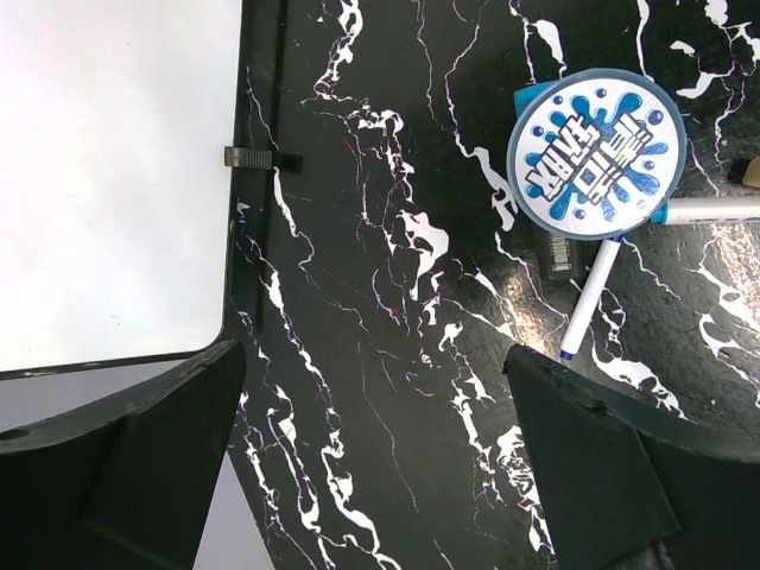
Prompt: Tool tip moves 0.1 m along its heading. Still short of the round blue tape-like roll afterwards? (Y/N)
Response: N

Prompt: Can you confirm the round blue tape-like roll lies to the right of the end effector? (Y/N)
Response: Y

